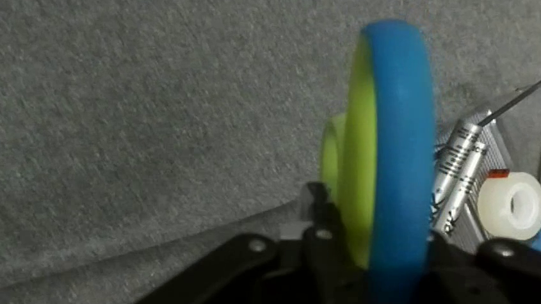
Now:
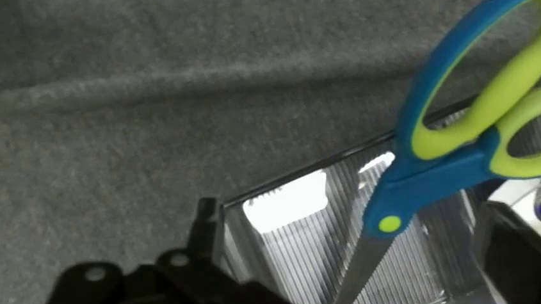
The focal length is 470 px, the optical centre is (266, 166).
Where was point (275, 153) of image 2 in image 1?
out of view
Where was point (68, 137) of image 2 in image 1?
out of view
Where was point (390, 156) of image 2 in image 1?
hidden
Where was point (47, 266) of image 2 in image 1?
out of view
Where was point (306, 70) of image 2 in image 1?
[157, 233]
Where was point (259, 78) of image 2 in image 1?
[114, 248]
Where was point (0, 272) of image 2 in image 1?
out of view
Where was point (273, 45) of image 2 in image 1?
[124, 216]
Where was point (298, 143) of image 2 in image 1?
hidden
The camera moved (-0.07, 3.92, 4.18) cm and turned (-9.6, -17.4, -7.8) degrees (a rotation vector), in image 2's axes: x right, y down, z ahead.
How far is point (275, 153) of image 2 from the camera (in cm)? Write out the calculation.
Match in image 1: out of view, so can't triangulate
Depth: about 25.3 cm
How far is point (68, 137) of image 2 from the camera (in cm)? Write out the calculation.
Match in image 1: out of view, so can't triangulate
Depth: about 24.2 cm
